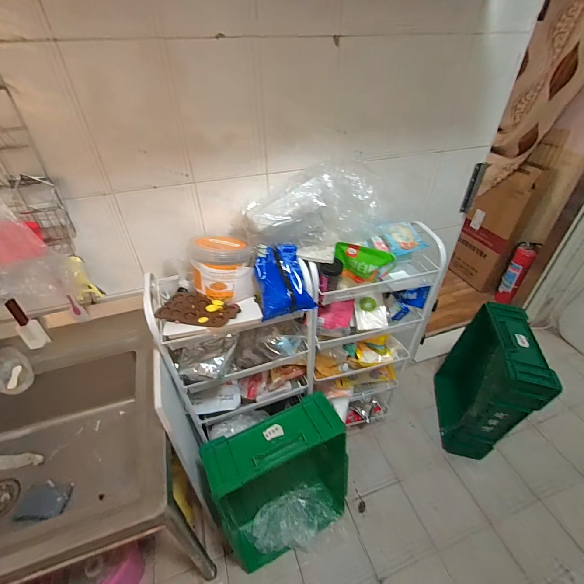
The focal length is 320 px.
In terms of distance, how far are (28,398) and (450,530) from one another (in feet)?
5.320

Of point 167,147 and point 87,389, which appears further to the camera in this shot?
point 87,389

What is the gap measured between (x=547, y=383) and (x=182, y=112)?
1351 mm

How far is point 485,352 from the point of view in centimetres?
139.6

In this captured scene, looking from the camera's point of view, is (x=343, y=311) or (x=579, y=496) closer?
(x=343, y=311)

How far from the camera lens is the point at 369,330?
1.032 metres

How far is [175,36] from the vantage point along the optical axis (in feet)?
2.144

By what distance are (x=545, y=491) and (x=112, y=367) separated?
1.886 metres

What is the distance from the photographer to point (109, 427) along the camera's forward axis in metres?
0.990

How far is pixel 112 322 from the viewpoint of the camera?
3.162ft

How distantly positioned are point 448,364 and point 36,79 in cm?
176.3

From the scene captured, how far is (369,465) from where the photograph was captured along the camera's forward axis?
1.380m

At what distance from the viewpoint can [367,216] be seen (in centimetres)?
92.7

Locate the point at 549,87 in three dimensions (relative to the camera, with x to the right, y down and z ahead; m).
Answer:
(1.305, -1.035, 1.603)

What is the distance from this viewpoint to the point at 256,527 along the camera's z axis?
1.183 m

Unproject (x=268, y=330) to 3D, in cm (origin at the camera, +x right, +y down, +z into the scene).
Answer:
(-7.2, 11.6, 96.1)

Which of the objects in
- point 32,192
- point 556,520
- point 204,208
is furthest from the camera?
point 556,520

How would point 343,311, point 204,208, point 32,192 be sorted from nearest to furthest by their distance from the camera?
point 32,192, point 204,208, point 343,311

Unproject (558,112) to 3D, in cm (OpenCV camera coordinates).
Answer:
(134.4, -90.5, 159.7)

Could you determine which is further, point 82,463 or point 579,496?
point 579,496

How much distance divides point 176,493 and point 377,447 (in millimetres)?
856

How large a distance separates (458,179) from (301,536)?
1.399 m

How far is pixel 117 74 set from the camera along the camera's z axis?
669mm
